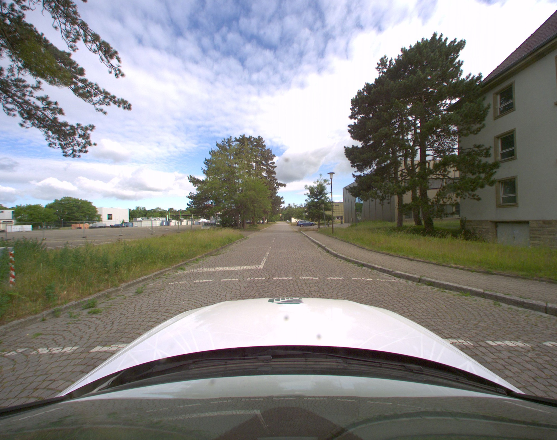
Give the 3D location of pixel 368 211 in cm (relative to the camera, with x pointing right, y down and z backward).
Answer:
(1742, -153, -4241)

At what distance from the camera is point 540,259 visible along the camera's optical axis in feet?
17.4

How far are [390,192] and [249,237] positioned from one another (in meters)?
13.7

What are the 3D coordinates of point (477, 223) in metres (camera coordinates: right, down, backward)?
(17.27, 0.37, -18.48)

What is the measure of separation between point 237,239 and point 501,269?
616 inches

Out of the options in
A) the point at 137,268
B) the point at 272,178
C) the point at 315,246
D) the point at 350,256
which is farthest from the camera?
the point at 272,178

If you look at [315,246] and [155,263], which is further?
[315,246]

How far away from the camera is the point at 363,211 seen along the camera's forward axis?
1774 inches

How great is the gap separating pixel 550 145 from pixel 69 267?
80.0 feet

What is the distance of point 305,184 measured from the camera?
29936 mm

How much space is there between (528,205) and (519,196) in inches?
32.9

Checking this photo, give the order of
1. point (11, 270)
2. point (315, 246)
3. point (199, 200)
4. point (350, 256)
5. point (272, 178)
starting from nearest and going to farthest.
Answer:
1. point (11, 270)
2. point (350, 256)
3. point (315, 246)
4. point (199, 200)
5. point (272, 178)

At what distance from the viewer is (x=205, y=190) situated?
116 ft

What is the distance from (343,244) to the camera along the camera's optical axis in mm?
11633

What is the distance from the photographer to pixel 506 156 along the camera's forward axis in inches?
701

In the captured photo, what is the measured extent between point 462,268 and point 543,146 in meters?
15.4

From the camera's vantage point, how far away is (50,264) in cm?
604

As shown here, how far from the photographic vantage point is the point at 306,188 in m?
30.5

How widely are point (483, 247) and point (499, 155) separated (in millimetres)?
15028

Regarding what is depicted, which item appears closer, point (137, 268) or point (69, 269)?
point (69, 269)

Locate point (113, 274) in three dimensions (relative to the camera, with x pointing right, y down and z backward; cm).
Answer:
(-420, 135, -517)

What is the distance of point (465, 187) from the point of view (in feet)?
43.9

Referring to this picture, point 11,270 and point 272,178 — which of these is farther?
point 272,178
